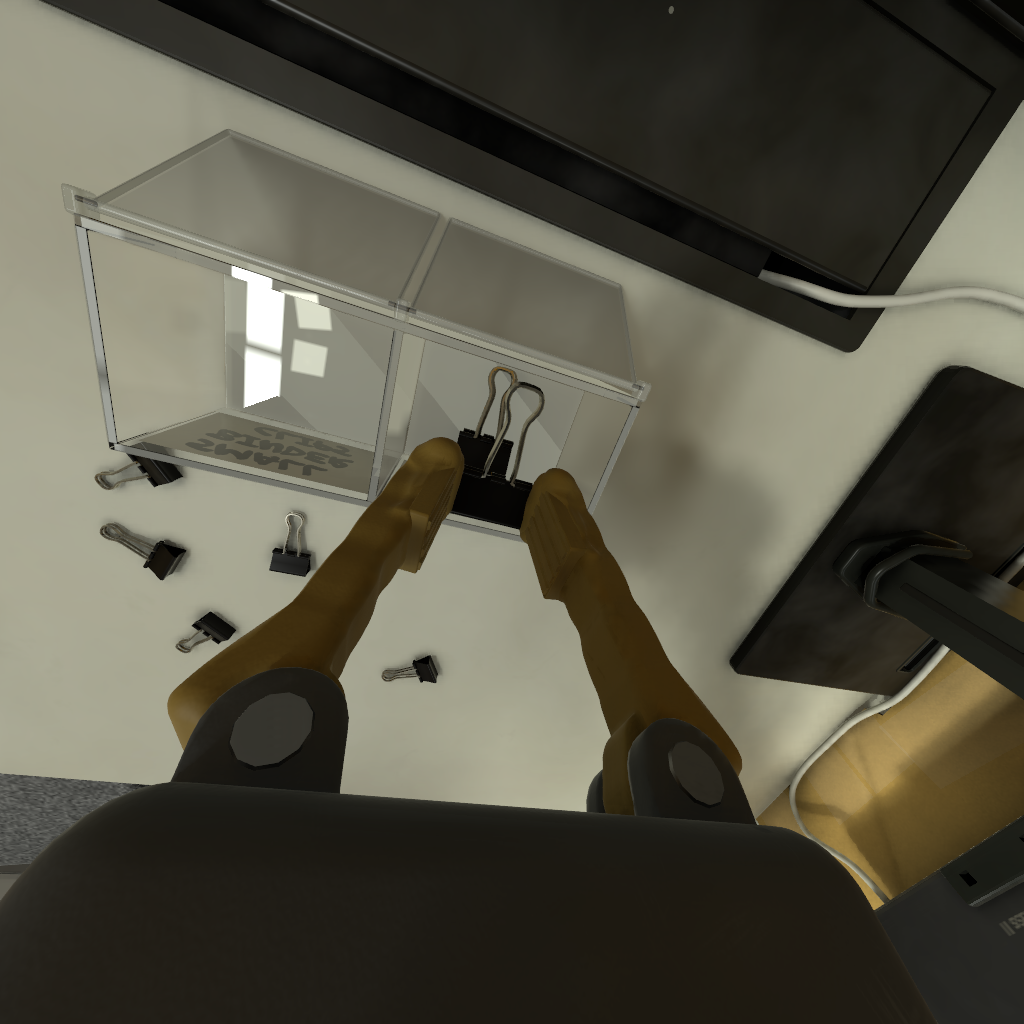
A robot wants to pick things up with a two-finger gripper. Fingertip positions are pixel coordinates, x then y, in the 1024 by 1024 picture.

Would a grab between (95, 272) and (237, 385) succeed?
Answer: No

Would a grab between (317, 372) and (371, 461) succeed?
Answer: No

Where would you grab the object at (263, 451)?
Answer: [[366, 419], [432, 411]]

